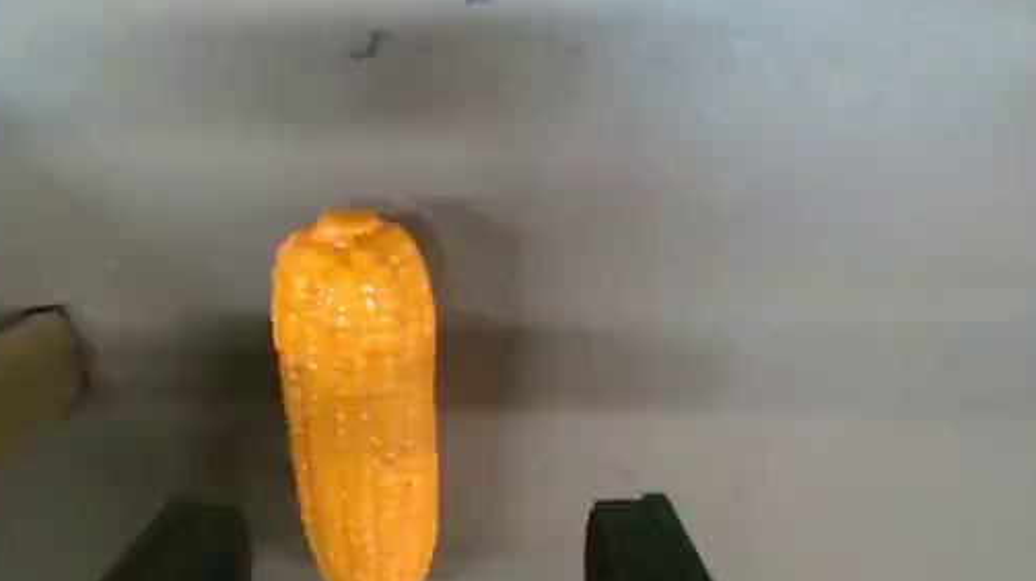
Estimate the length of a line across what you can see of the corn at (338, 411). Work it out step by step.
Physical size ≈ 4.2 cm
Opposite edges: (286, 413), (432, 410)
Size in pixels = √((432 - 286)² + (413 - 410)²) = 146 px
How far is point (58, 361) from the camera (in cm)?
25.7
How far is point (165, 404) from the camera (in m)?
0.272
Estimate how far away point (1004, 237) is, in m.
0.230
